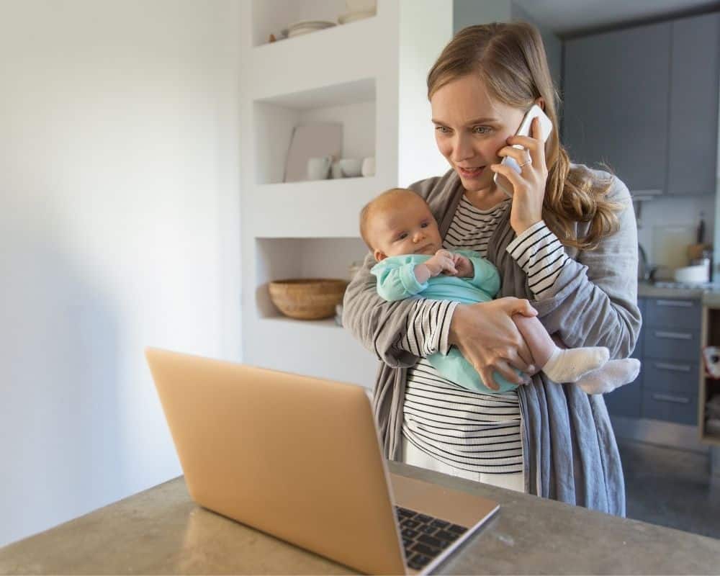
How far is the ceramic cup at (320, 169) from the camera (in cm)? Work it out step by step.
Edges: (306, 168), (331, 168)
True span ≈ 10.4 cm
Apparent span = 331 - 306 = 25 px
Focal length ≈ 600 px
Depth = focal length * true span / apparent span = 600 * 10.4 / 25 = 249.6 cm
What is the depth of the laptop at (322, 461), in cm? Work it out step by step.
Edges: (147, 364), (498, 508)
True span ≈ 40.9 cm
Apparent span = sqrt((498 - 147)^2 + (508 - 364)^2) = 379 px
Depth = focal length * true span / apparent span = 600 * 40.9 / 379 = 64.7 cm
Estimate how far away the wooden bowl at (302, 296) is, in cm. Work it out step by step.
Edges: (267, 287), (346, 287)
True span ≈ 34.1 cm
Apparent span = 346 - 267 = 79 px
Depth = focal length * true span / apparent span = 600 * 34.1 / 79 = 259.0 cm
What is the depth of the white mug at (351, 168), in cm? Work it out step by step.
Edges: (338, 165), (361, 165)
True span ≈ 9.5 cm
Apparent span = 361 - 338 = 23 px
Depth = focal length * true span / apparent span = 600 * 9.5 / 23 = 247.8 cm
